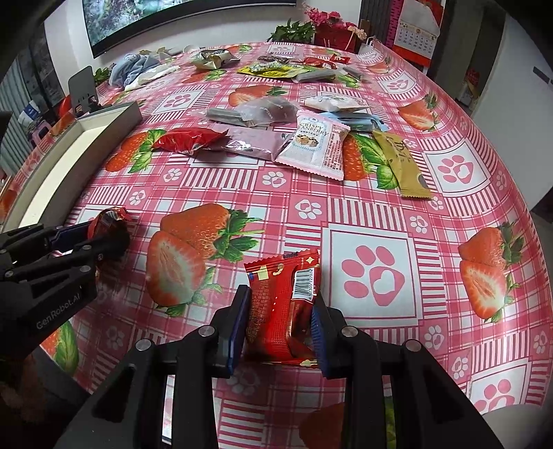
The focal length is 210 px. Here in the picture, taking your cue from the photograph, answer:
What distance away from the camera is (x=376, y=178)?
0.18 metres

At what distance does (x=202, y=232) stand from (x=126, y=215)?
0.07 metres

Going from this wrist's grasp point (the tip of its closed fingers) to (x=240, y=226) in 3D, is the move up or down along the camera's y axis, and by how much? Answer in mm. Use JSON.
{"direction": "up", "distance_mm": 44}

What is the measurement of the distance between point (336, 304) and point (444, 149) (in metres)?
0.23

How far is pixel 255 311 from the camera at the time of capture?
0.341 feet

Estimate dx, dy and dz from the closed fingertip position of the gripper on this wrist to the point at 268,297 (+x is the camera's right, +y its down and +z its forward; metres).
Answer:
(-0.006, -0.005, -0.021)

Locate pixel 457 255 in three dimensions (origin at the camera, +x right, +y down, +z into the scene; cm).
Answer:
(15.6, 1.6, 13.7)

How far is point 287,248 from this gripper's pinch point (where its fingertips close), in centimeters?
3.2

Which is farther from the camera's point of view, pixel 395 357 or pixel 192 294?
pixel 192 294

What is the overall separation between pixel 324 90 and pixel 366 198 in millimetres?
222

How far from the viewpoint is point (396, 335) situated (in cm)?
11.3

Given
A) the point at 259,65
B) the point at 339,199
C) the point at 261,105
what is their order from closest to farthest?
the point at 339,199 < the point at 261,105 < the point at 259,65

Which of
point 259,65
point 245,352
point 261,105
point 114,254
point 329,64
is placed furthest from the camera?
point 329,64

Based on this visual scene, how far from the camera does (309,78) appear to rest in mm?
275

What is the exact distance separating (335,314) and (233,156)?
0.16m

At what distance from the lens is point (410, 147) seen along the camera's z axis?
8.02 inches

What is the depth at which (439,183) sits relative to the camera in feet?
0.57

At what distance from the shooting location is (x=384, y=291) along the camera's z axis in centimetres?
12.8

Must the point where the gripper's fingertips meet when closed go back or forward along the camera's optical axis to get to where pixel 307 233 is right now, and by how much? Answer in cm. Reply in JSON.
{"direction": "forward", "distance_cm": 2.0}

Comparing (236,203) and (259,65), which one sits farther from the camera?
(259,65)

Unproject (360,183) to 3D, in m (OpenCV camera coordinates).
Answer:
(0.071, -0.047, 0.173)

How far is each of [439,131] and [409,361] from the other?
0.29 m

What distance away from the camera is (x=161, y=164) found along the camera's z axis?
0.610 feet

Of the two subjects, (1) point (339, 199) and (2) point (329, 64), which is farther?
(2) point (329, 64)

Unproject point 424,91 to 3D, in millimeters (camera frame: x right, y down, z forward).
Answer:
(236, -235, 224)

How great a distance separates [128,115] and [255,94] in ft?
0.62

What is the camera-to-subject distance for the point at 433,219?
6.13 inches
